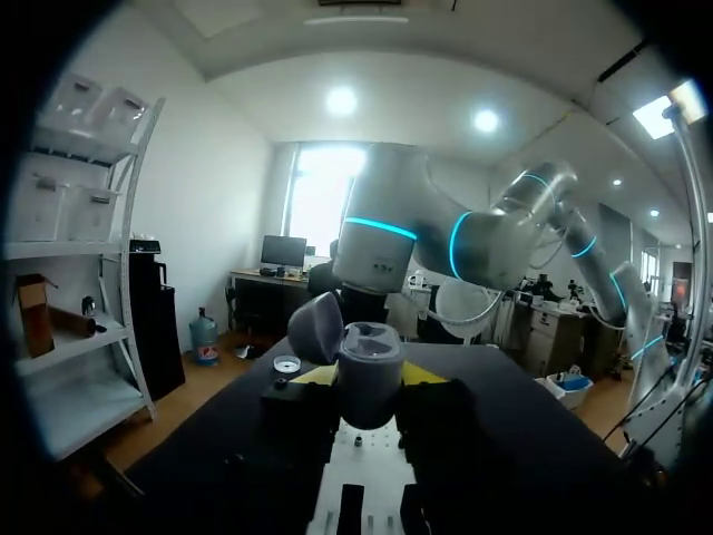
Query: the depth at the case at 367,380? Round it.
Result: Roughly 8 cm.
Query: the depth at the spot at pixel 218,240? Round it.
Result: Roughly 206 cm.
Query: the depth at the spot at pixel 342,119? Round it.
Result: Roughly 224 cm.
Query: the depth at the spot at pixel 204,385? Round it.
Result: Roughly 125 cm.
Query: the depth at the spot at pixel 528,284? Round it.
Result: Roughly 172 cm.
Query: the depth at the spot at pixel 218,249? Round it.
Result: Roughly 208 cm.
